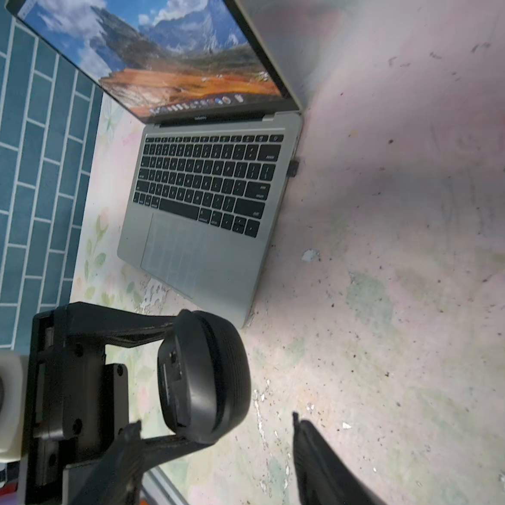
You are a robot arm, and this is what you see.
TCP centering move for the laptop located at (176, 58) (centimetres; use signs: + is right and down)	-3.5, -13.1
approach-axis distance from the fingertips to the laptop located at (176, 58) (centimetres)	26.9
